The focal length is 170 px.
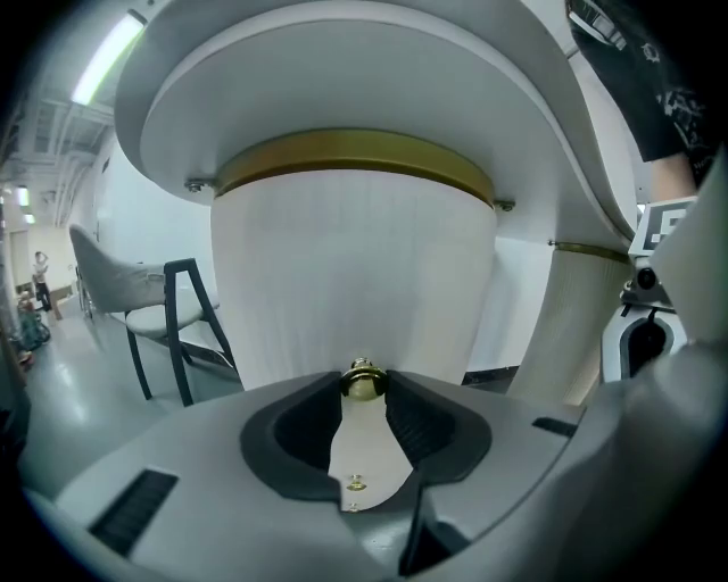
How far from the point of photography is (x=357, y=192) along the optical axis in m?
0.092

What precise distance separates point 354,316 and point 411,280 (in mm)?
43

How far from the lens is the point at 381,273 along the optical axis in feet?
0.338

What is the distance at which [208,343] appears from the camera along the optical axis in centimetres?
77.5

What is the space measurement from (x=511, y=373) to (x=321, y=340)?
1.063 m

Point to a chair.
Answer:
[171,306]

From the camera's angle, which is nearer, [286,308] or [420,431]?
[420,431]

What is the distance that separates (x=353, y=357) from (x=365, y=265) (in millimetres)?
60

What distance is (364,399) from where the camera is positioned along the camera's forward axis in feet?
0.324

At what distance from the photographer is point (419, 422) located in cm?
6.6

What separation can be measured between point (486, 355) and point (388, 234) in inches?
34.74

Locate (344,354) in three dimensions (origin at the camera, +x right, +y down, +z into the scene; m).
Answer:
(-0.012, 0.043, 0.108)

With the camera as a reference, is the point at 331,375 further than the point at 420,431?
Yes

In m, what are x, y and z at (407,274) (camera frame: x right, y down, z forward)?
(0.028, -0.009, 0.106)

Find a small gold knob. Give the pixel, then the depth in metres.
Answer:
[362,374], 0.097 metres

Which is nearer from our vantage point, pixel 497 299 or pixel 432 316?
pixel 432 316

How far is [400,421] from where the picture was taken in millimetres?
80

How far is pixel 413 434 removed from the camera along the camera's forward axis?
0.067 meters

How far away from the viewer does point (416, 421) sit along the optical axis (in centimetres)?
6.8
